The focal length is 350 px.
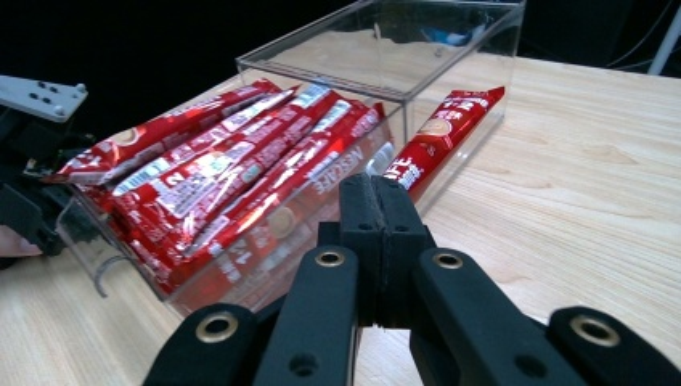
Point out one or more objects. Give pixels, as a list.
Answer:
- loose sachet (445,124)
- box (450,49)

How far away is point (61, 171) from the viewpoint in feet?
0.62

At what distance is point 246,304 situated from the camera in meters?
0.17

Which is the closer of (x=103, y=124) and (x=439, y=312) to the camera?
(x=439, y=312)

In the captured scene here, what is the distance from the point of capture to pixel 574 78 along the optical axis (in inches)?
15.64

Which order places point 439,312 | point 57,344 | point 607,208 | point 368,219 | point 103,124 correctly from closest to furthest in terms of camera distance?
point 439,312, point 368,219, point 57,344, point 607,208, point 103,124

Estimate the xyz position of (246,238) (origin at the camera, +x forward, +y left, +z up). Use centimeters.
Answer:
(14.9, 4.0, -2.0)

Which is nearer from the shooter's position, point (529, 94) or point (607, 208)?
point (607, 208)

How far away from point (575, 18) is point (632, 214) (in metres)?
1.39

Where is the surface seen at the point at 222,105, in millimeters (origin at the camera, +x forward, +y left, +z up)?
(232, 78, 58)

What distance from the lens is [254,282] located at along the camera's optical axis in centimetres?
16.3

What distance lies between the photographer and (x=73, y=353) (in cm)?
22.6

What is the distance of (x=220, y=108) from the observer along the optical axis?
9.09 inches

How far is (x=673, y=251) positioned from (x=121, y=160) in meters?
0.34

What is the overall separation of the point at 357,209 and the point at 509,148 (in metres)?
0.28

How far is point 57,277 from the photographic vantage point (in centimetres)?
27.9

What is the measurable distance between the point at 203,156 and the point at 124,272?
0.15 m

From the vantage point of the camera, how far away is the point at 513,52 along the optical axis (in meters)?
0.30
